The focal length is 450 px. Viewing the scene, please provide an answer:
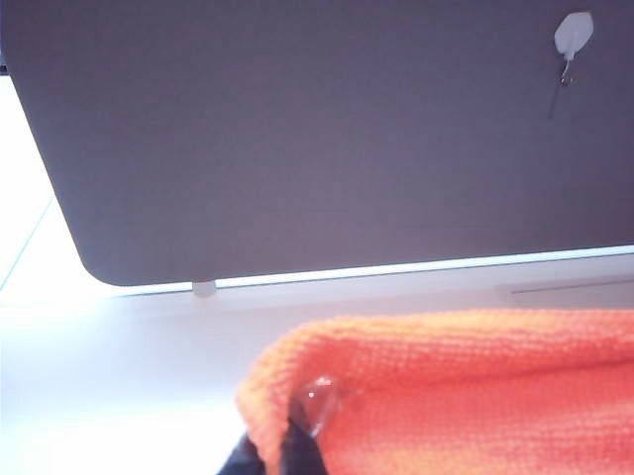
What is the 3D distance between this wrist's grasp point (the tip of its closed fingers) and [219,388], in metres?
0.30

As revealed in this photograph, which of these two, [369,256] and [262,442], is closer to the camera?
[262,442]

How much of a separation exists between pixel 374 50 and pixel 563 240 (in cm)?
30.1

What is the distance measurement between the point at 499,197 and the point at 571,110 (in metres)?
0.10

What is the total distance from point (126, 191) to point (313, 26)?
7.86 inches

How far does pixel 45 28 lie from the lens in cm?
29.3

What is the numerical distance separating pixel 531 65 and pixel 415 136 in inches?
4.07

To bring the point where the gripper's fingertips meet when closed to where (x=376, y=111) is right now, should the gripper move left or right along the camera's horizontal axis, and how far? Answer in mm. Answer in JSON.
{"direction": "right", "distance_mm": 51}

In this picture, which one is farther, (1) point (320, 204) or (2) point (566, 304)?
(2) point (566, 304)

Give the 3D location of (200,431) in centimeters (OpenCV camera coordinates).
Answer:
(-9.5, 14.8, 34.5)

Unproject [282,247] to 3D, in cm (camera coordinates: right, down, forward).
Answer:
(-4.1, 0.9, 43.5)

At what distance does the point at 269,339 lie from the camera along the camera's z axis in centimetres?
41.9

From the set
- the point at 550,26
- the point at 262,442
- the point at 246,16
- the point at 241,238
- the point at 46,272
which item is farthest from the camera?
the point at 46,272

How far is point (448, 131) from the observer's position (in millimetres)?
384

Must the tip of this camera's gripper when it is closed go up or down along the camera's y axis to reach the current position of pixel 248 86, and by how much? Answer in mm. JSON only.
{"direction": "up", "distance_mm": 151}

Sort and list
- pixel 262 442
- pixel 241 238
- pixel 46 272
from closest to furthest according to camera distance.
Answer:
pixel 262 442 → pixel 241 238 → pixel 46 272

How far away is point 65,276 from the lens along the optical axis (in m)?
0.48

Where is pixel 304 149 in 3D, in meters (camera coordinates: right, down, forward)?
(-0.017, -0.074, 0.374)

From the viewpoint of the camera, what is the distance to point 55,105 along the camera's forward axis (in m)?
0.32

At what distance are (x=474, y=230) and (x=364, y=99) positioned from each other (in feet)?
0.61

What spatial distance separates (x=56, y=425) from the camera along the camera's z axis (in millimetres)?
347

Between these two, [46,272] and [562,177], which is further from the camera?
[46,272]

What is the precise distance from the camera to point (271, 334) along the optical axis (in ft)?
1.39

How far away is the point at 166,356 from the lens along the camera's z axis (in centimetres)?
40.1

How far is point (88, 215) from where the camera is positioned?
38.2 cm

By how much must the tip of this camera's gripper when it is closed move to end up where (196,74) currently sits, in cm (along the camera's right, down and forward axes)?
(-8.3, -15.6, 23.0)

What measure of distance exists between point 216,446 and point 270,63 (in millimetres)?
286
